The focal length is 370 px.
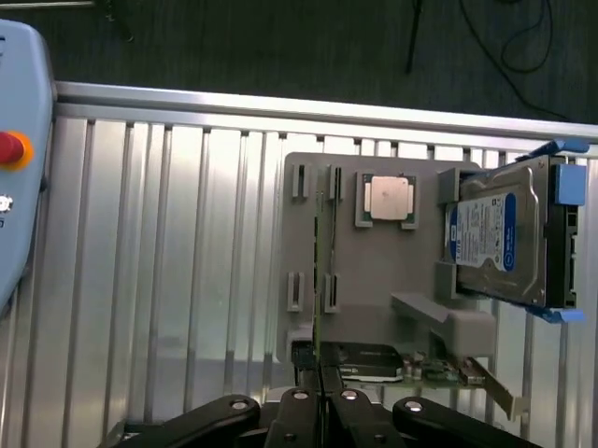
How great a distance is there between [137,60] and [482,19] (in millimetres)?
1206

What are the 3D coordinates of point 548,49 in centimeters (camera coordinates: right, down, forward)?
(90.3, -64.4, 131.0)

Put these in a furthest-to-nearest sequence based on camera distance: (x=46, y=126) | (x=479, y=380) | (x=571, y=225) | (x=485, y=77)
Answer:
1. (x=485, y=77)
2. (x=46, y=126)
3. (x=479, y=380)
4. (x=571, y=225)

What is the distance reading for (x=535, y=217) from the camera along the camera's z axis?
0.805ft

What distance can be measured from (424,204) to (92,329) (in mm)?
365

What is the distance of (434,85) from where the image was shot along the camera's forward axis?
4.162 feet

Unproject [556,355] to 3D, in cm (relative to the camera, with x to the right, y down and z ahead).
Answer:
(28.1, 13.8, 39.5)

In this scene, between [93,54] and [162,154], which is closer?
[162,154]

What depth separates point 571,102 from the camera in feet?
4.275

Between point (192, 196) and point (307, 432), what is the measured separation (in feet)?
1.068

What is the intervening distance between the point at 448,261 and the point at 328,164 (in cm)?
15.6

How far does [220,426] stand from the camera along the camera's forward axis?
0.091 meters

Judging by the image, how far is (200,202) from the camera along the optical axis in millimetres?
382

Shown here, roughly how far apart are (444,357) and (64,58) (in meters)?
1.417

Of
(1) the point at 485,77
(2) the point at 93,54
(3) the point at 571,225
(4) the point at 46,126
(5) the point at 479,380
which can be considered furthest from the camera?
(1) the point at 485,77

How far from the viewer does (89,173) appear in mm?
377

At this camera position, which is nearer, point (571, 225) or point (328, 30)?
point (571, 225)

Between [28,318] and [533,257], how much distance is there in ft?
1.486

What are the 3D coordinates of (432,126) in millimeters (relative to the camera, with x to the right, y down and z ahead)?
(146, -111, 399)

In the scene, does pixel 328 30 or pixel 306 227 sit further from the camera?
pixel 328 30

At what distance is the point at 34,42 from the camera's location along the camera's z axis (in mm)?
346

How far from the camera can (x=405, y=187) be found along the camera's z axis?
0.369 m

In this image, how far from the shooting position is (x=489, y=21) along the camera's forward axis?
1.298 metres
